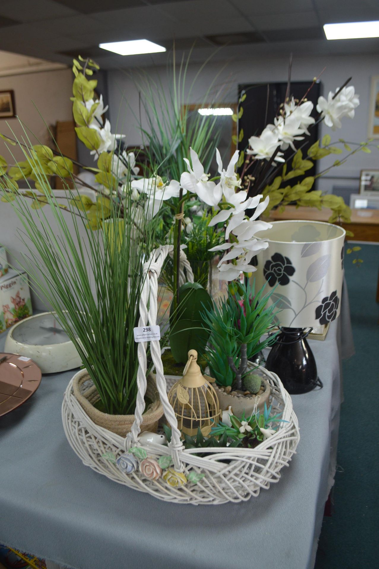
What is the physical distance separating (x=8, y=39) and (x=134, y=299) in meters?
4.87

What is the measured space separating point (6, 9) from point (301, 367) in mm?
4153

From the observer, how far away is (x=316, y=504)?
2.31ft

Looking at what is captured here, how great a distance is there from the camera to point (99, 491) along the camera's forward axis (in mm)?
673

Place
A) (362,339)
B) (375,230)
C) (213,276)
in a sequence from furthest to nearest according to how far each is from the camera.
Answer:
(375,230) > (362,339) > (213,276)

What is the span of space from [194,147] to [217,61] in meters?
6.03

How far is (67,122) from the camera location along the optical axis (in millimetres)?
5910

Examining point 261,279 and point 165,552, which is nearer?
point 165,552

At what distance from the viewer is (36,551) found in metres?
0.65

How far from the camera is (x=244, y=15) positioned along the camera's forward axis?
3.98 m

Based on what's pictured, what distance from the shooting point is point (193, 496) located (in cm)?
61

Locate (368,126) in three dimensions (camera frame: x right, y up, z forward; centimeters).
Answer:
(240, 213, 578)

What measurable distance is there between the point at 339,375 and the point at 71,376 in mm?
703

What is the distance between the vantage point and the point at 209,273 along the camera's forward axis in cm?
99

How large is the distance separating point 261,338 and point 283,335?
155 millimetres

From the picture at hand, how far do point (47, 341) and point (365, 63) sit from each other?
240 inches

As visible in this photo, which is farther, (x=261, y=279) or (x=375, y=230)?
(x=375, y=230)

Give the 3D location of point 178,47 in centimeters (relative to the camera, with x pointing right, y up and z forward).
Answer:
(-13, 281, 509)

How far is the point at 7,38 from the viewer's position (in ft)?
14.4

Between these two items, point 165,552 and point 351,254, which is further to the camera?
point 351,254

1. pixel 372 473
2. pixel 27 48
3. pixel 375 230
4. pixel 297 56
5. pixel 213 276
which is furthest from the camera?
pixel 297 56

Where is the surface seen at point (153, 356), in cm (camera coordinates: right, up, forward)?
(-5, -10, 57)

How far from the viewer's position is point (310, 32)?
4520mm
